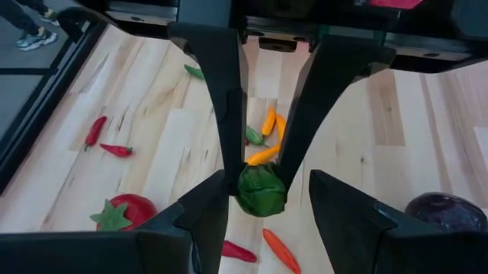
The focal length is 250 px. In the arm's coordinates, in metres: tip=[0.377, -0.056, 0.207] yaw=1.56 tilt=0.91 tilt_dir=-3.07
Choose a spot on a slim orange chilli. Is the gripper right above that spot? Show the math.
Slim orange chilli: at (278, 247)
Going straight down, the gripper lands at: (274, 249)
Gap right in the picture ≈ 0.004 m
Gap up in the picture ≈ 0.002 m
Picture right, in the arm's axes = (cos(yaw), sin(yaw)) = (cos(1.56), sin(1.56)) = (0.011, 1.000)
Picture up, in the arm's axes = (-sin(yaw), cos(yaw)) = (-1.000, 0.011)
Move = gap right × picture right + gap up × picture up = 0.004 × (0.011, 1.000) + 0.002 × (-1.000, 0.011) = (-0.002, 0.004) m
Goal = tip + move = (0.377, -0.056) + (-0.002, 0.004) = (0.375, -0.052) m
Distance to move = √((-0.002)² + 0.004²) = 0.004 m
Lined up (within 0.02 m)? 0.004 < 0.02, so yes
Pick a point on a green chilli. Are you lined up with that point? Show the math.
Green chilli: at (194, 71)
Going straight down, the gripper lands at: (274, 249)
Gap right in the picture ≈ -0.125 m
Gap up in the picture ≈ 0.294 m
Picture right, in the arm's axes = (cos(yaw), sin(yaw)) = (cos(1.56), sin(1.56)) = (0.011, 1.000)
Picture up, in the arm's axes = (-sin(yaw), cos(yaw)) = (-1.000, 0.011)
Move = gap right × picture right + gap up × picture up = -0.125 × (0.011, 1.000) + 0.294 × (-1.000, 0.011) = (-0.295, -0.122) m
Goal = tip + move = (0.377, -0.056) + (-0.295, -0.122) = (0.082, -0.178) m
Distance to move = √((-0.295)² + (-0.122)²) = 0.319 m
Lined up (within 0.02 m)? 0.319 ≥ 0.02, so no
